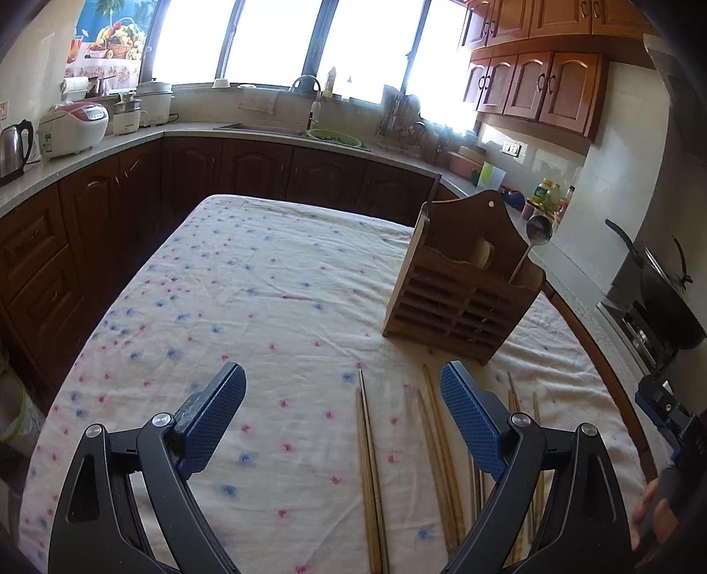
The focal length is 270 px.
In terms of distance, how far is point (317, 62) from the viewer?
1.39 m

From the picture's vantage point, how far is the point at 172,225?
1319 millimetres

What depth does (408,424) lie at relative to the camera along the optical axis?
0.716 ft

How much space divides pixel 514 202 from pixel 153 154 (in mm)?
1863

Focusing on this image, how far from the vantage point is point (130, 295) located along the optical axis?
251 mm

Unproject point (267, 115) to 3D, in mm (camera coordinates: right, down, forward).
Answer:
(-466, -1118, 1451)

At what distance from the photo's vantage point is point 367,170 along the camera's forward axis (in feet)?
4.01

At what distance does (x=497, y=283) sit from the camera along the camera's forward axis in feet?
0.78

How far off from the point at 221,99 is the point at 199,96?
18.1cm

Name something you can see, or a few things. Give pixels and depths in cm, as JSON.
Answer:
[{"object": "cloth-covered worktop", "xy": [274, 282], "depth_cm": 33.6}]

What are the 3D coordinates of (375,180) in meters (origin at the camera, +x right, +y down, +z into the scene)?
(0.174, -0.536, 1.253)

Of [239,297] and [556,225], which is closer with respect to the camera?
[239,297]

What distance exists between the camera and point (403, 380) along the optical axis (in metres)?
0.26

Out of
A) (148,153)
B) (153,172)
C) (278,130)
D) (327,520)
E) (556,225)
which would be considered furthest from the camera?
(278,130)

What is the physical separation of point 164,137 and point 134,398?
1410 mm

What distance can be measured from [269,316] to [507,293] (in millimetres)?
252

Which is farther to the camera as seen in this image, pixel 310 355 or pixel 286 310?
pixel 286 310

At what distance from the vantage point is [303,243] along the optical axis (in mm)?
430
